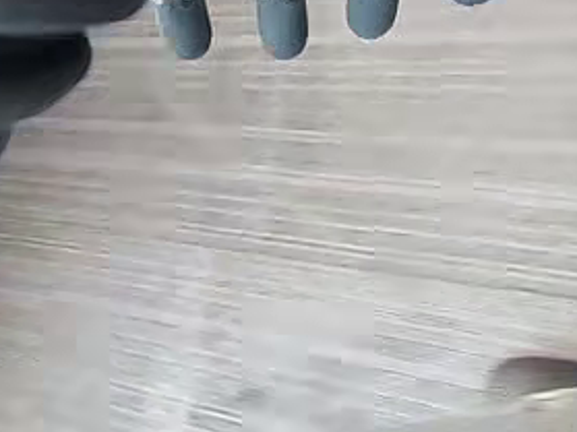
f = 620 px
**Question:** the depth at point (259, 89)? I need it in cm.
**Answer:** Relative to the camera, point (259, 89) sits at a depth of 72 cm.

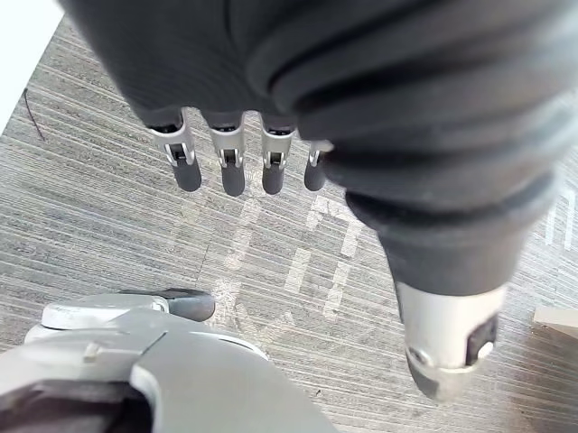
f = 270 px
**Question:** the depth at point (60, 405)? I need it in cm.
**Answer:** Relative to the camera, point (60, 405) sits at a depth of 11 cm.

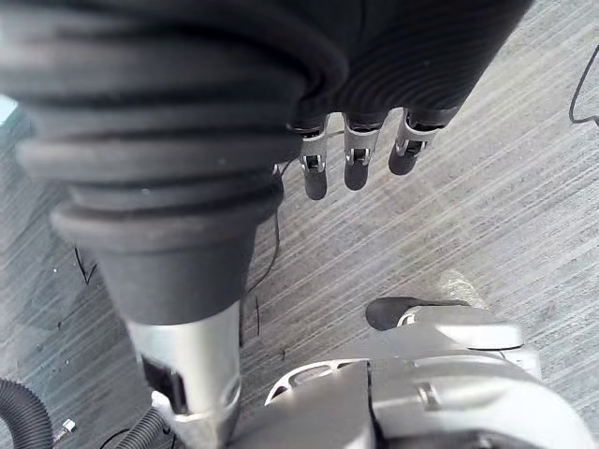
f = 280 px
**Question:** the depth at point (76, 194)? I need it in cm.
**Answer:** Relative to the camera, point (76, 194) sits at a depth of 5 cm.

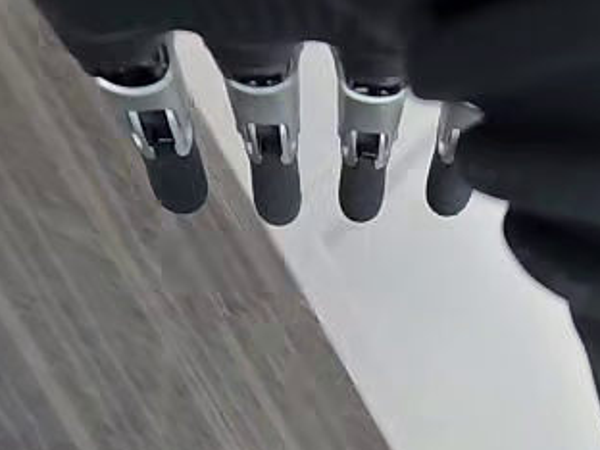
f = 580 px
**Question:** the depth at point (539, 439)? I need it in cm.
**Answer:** Relative to the camera, point (539, 439) sits at a depth of 48 cm.

